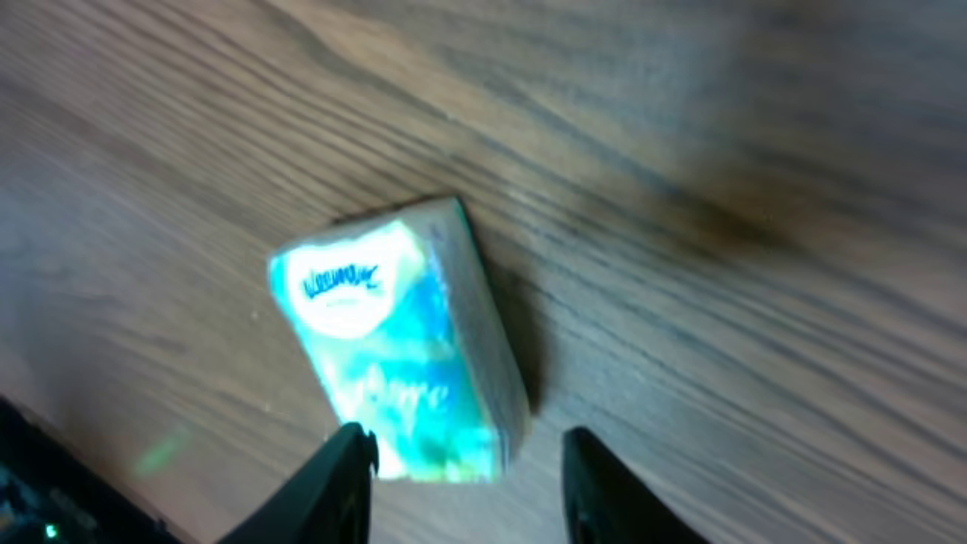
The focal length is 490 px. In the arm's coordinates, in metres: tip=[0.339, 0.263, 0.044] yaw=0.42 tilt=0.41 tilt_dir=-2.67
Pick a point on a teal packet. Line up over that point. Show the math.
Teal packet: at (378, 284)
Going straight down, the gripper lands at: (551, 325)
Gap right in the image ≈ -0.034 m
Gap up in the image ≈ 0.020 m
Image right, in the arm's axes = (cos(yaw), sin(yaw)) = (cos(0.42), sin(0.42)) = (0.913, 0.408)
Image up, in the arm's axes = (-sin(yaw), cos(yaw)) = (-0.408, 0.913)
Move = gap right · image right + gap up · image up = -0.034 · (0.913, 0.408) + 0.020 · (-0.408, 0.913) = (-0.039, 0.004) m
Goal = tip + move = (0.339, 0.263) + (-0.039, 0.004) = (0.300, 0.267) m
Distance to move = √((-0.039)² + 0.004²) = 0.039 m
Lined up already (within 0.02 m)? 0.039 ≥ 0.02, so no
